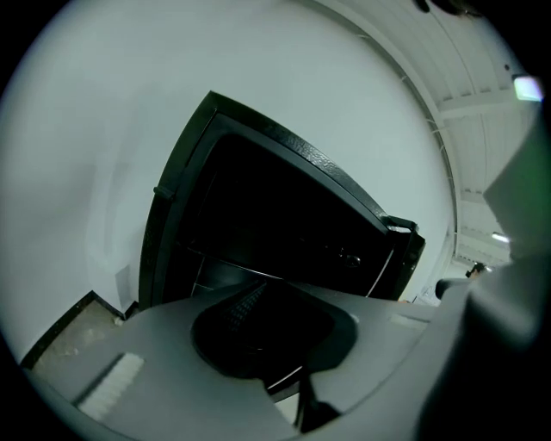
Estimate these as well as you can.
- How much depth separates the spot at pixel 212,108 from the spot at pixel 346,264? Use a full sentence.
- The spot at pixel 346,264 sits deeper in the scene than the spot at pixel 212,108, by 0.152 meters.
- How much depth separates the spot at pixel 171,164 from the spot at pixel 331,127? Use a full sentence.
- The spot at pixel 331,127 sits deeper in the scene than the spot at pixel 171,164, by 0.396 meters.
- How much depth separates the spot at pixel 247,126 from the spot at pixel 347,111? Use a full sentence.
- The spot at pixel 347,111 sits deeper in the scene than the spot at pixel 247,126, by 0.384 meters.
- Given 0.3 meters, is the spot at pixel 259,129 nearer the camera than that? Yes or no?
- yes
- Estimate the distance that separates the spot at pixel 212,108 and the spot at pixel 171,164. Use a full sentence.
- From the spot at pixel 212,108 to the spot at pixel 171,164 it is 0.063 meters.
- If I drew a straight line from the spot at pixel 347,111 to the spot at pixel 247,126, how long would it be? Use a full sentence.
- The vector from the spot at pixel 347,111 to the spot at pixel 247,126 has a length of 0.708 meters.
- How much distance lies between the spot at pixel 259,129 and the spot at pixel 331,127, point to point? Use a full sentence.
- Measured in 3D, the distance from the spot at pixel 259,129 to the spot at pixel 331,127 is 0.573 meters.
